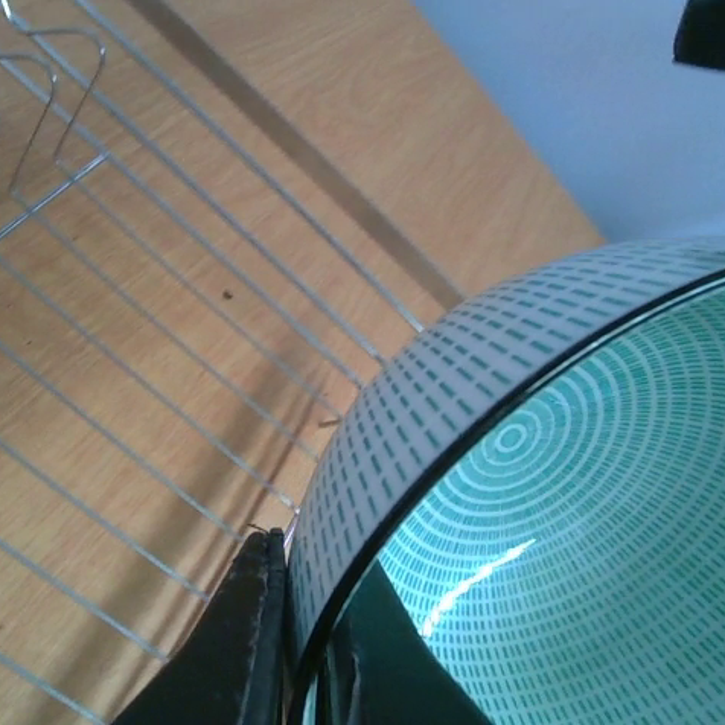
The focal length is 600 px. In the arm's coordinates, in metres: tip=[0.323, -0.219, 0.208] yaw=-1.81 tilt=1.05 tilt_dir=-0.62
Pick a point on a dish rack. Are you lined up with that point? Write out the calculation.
Dish rack: pixel (104, 325)
Spot straight below the gripper: (47, 622)
Offset right in the picture ≈ -0.001 m
Offset up in the picture ≈ 0.140 m
Picture right, in the arm's axes = (cos(yaw), sin(yaw)) = (cos(-1.81), sin(-1.81)) = (-0.237, -0.972)
Picture up, in the arm's axes = (-sin(yaw), cos(yaw)) = (0.972, -0.237)
Move = offset right · picture right + offset up · picture up = -0.001 · (-0.237, -0.972) + 0.140 · (0.972, -0.237) = (0.136, -0.032) m
Target = tip + move = (0.323, -0.219) + (0.136, -0.032) = (0.459, -0.251) m
Distance to move = √(0.136² + (-0.032)²) = 0.140 m
Lined up (within 0.02 m)? 0.140 ≥ 0.02, so no
